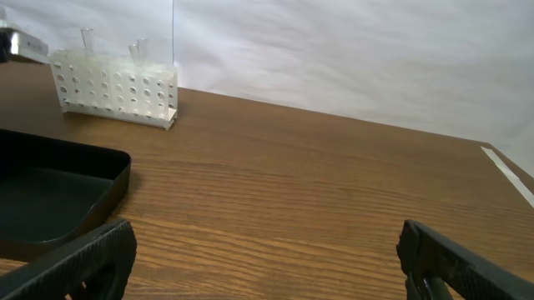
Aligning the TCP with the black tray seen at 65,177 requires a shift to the left.
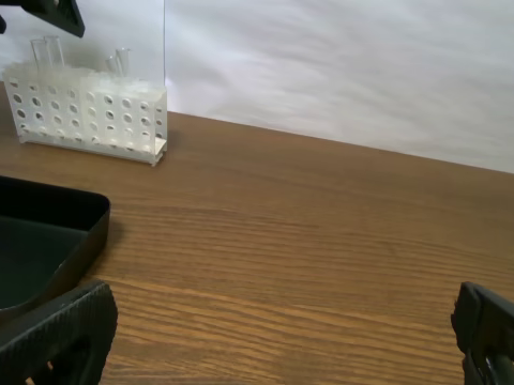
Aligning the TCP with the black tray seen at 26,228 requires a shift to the left.
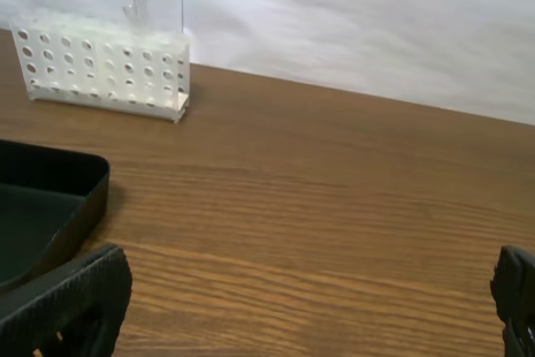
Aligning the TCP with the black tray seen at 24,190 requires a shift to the left.
